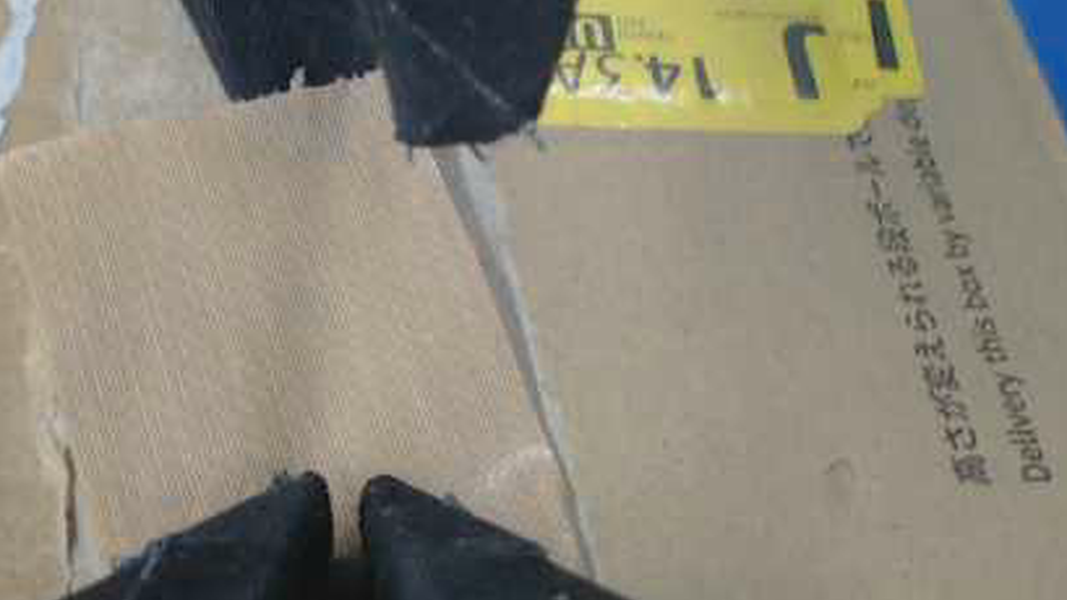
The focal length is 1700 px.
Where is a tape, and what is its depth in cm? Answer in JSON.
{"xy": [238, 322], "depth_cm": 18.7}
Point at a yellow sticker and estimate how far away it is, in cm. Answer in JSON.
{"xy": [726, 58], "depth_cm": 21.8}
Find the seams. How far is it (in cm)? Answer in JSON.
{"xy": [512, 361], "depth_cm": 18.5}
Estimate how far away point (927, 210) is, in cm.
20.8
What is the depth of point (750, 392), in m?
0.19
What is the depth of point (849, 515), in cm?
18.1
